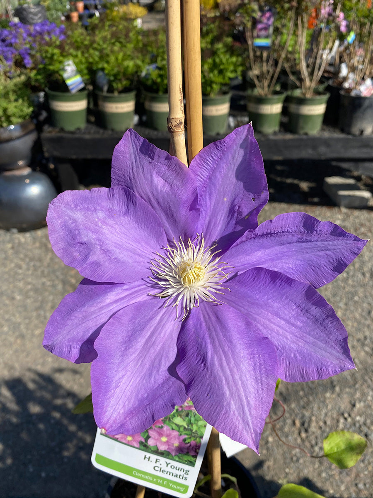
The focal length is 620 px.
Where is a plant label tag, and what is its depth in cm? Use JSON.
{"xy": [72, 76], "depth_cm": 263.8}
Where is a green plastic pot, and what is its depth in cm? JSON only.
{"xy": [306, 112], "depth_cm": 265.4}
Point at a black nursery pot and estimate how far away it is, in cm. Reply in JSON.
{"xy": [333, 104], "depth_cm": 293.6}
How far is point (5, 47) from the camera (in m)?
2.802
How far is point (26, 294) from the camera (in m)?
2.402
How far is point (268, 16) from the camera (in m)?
2.689
